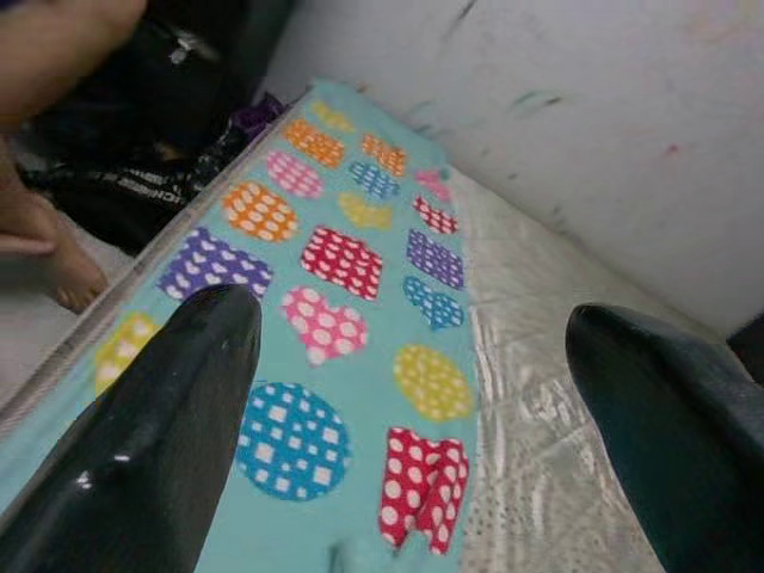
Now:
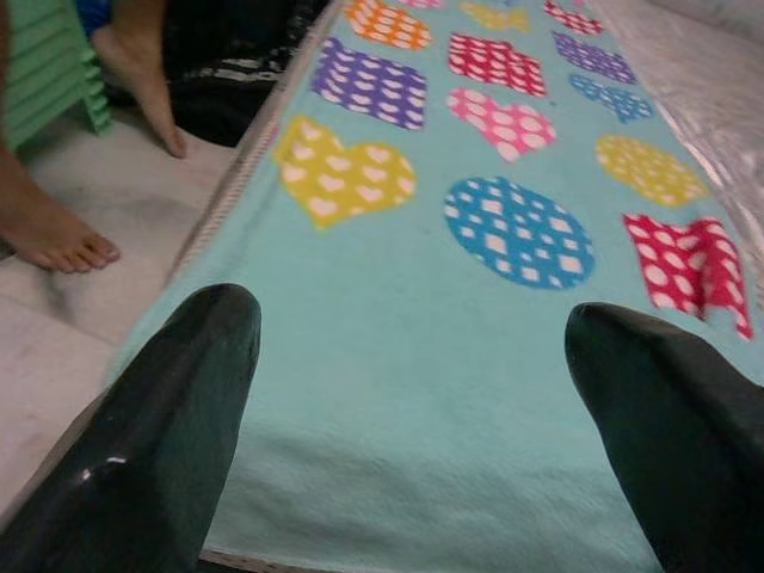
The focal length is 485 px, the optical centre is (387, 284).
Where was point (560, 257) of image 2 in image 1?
[317, 468]
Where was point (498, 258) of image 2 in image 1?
[260, 468]
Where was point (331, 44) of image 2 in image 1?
[197, 233]
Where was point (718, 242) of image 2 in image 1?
[446, 467]
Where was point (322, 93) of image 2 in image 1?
[167, 289]
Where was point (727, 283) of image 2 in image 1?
[434, 508]
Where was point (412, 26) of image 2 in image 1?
[283, 216]
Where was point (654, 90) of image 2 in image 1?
[477, 295]
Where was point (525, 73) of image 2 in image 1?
[366, 274]
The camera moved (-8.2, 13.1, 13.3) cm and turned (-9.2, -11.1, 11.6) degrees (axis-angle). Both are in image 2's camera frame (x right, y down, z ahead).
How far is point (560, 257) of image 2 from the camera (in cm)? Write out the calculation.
Same point in image 1: (317, 468)
Lens distortion: small
Corrected for the turn = (317, 468) rotated by (9.2, 11.1, -11.6) degrees = (441, 384)
Shift in y = 384 − 257 = 127 px
Pixels from centre = 384 − 284 = 100 px
Depth = (focal length × move down − pixels from centre × move ahead) / shift = (485 × 13.1 − 100 × 13.3) / 127 = (6353.5 − 1330) / 127 = 5023.5 / 127 = 39.6 cm
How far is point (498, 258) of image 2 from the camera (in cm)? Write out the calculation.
Same point in image 1: (260, 468)
Lens distortion: small
Corrected for the turn = (260, 468) rotated by (9.2, 11.1, -11.6) degrees = (389, 391)
Shift in y = 391 − 258 = 133 px
Pixels from centre = 391 − 284 = 107 px
Depth = (focal length × move down − pixels from centre × move ahead) / shift = (485 × 13.1 − 107 × 13.3) / 133 = (6353.5 − 1423.1) / 133 = 4930.4 / 133 = 37.1 cm
